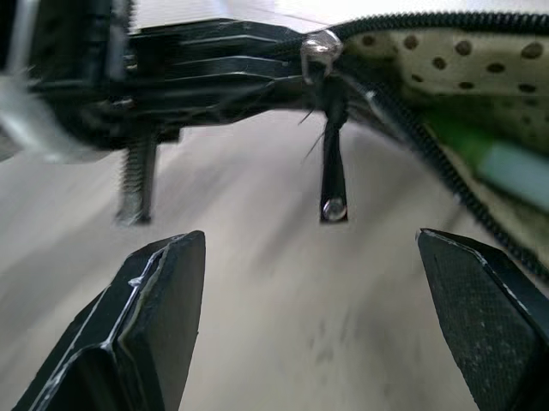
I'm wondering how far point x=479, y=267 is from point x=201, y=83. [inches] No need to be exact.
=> 4 inches or so.
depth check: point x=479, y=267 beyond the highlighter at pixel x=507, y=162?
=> no
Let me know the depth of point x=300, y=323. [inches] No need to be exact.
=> 6 inches or so.
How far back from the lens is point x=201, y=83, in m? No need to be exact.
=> Estimated at 0.11 metres.
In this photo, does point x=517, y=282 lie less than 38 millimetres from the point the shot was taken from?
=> no
